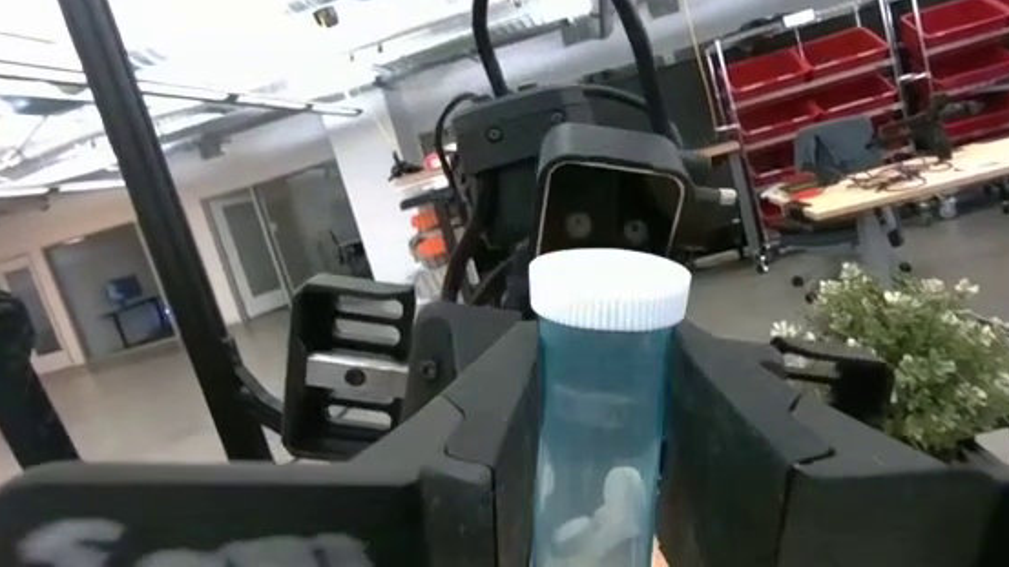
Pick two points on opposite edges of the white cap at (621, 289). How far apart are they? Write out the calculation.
Physical span ≈ 2.4 cm
Endpoints: (530, 289), (688, 289)
Span in pixels = 688 - 530 = 158 px
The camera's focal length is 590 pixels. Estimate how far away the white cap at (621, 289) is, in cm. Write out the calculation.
Depth = focal length * physical span / span in pixels = 590 * 2.4 / 158 = 9.0 cm
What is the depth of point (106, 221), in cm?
469.4
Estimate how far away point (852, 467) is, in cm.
5.6
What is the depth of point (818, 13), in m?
4.239
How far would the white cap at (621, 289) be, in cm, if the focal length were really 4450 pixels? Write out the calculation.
Depth = focal length * physical span / span in pixels = 4450 * 2.4 / 158 = 67.6 cm
